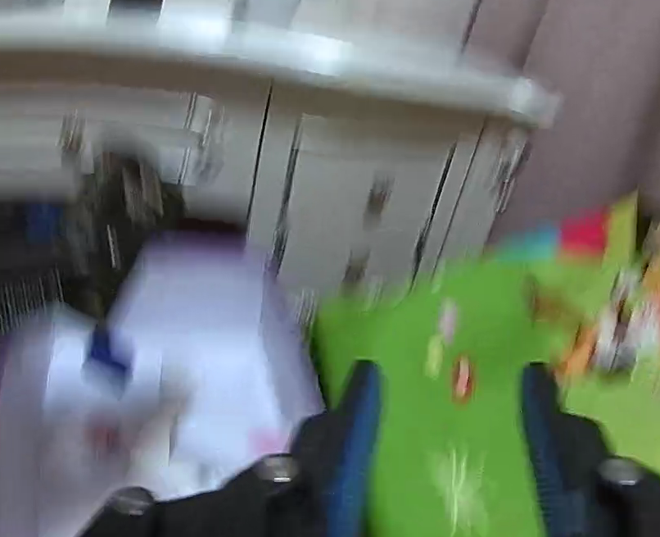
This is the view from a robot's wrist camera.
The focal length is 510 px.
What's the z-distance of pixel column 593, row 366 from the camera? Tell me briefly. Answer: Pixel column 593, row 366 has a depth from the camera of 433 mm.
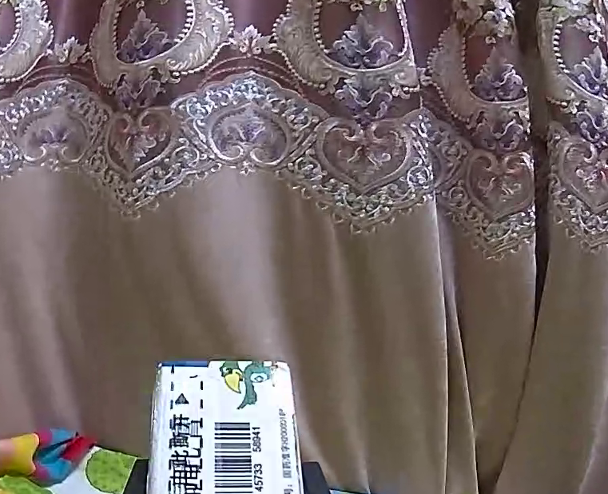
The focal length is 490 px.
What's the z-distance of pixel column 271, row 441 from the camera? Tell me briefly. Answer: Pixel column 271, row 441 has a depth from the camera of 102 mm.
